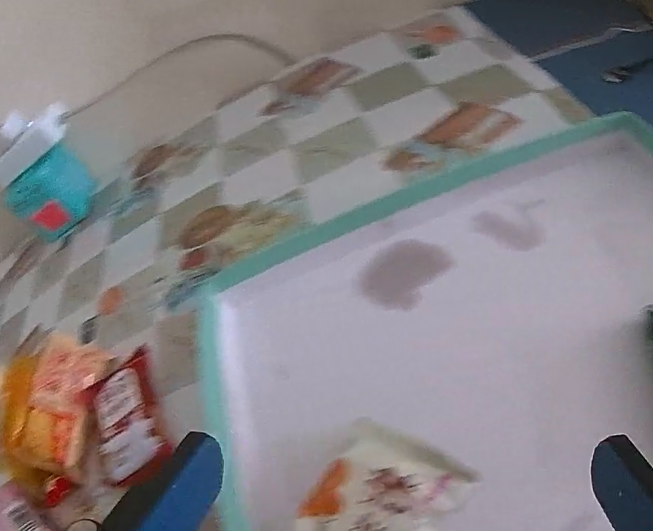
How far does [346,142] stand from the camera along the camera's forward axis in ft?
1.160

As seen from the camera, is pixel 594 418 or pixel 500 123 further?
pixel 500 123

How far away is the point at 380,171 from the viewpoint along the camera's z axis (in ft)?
1.044

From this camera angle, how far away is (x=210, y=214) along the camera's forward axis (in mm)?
366

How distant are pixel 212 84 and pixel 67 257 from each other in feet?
0.816

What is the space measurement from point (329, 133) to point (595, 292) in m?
0.250

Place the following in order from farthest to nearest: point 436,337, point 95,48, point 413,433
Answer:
1. point 95,48
2. point 436,337
3. point 413,433

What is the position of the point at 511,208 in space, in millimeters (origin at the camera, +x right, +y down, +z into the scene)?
(110, -36, 255)

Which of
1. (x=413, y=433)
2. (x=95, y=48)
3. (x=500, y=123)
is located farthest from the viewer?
(x=95, y=48)

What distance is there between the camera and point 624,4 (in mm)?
369

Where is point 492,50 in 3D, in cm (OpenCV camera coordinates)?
(14.7, -20.7, 37.1)

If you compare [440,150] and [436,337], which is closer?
[436,337]

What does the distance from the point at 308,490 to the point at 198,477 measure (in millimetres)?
128

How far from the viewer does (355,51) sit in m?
0.440

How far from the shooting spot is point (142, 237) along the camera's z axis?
39.2 cm

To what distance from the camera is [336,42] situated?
18.87 inches

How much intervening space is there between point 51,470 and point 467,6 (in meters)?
0.601

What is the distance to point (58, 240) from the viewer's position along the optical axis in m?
0.476

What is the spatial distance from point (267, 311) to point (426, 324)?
10.0 centimetres

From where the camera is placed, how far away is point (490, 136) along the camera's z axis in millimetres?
300

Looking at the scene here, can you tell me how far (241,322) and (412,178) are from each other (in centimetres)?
14.9

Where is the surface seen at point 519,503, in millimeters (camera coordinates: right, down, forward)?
(80, 103, 161)

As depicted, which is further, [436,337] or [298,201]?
[298,201]
